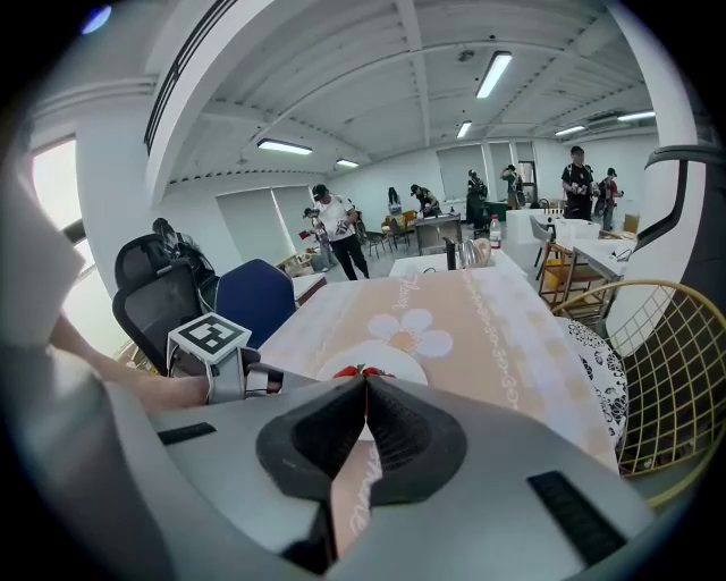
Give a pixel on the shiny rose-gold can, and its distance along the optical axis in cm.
not in view

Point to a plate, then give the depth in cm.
(398, 368), 25.1 centimetres

